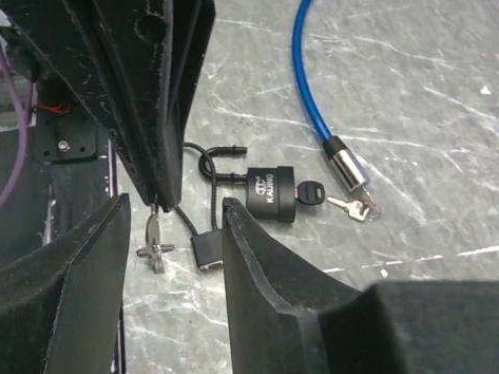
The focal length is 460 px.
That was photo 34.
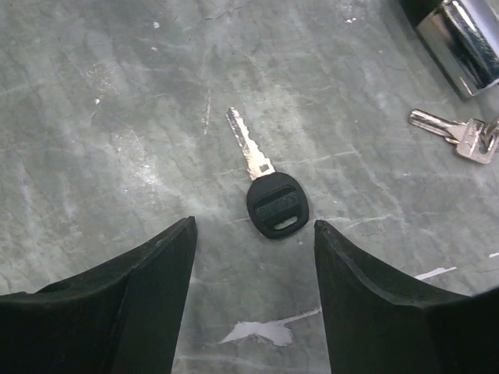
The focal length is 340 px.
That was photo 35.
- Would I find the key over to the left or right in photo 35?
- right
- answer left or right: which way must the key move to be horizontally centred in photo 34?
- left
